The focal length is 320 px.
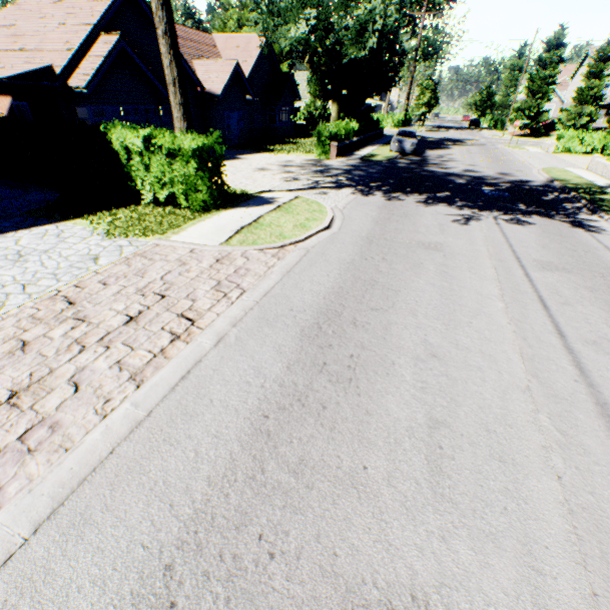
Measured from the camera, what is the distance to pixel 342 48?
23.1m

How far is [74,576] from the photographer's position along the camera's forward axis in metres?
2.49

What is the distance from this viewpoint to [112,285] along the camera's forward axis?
611cm

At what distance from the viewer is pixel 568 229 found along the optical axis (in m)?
10.4

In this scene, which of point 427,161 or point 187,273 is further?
point 427,161

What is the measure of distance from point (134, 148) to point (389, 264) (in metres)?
8.43

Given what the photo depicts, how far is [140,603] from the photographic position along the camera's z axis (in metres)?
2.38

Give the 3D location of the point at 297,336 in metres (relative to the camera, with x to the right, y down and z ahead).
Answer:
(-0.11, 0.49, 5.07)

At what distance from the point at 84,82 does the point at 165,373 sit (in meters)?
15.6

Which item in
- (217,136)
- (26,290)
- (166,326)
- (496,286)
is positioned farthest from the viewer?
(217,136)

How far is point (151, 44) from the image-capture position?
17600 mm

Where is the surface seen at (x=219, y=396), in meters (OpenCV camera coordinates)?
(-1.06, 1.13, 4.01)

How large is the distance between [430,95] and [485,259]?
4815 cm

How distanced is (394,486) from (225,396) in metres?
2.14

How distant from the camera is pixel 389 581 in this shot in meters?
2.55

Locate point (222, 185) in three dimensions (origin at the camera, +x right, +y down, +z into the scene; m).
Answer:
(-2.59, -3.76, 10.05)

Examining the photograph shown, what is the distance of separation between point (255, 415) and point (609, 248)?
1103 cm

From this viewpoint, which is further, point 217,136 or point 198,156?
point 217,136

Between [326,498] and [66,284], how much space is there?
609 centimetres

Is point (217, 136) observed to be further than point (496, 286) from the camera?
Yes

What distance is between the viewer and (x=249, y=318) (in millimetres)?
5423

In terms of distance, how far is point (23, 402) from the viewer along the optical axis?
12.3ft

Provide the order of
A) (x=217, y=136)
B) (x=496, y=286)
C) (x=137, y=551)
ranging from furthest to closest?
1. (x=217, y=136)
2. (x=496, y=286)
3. (x=137, y=551)
